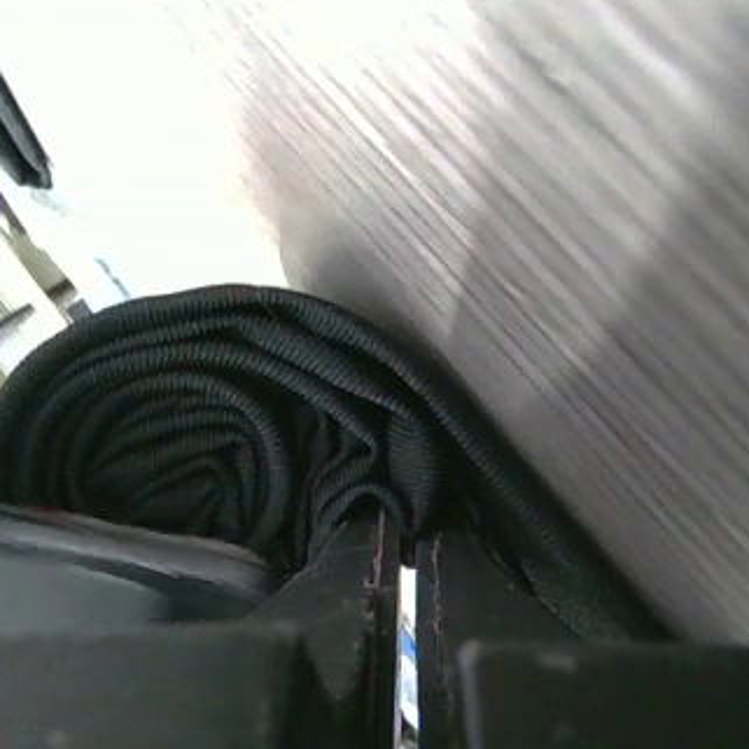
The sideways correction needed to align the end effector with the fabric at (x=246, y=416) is 2.5 centimetres left.
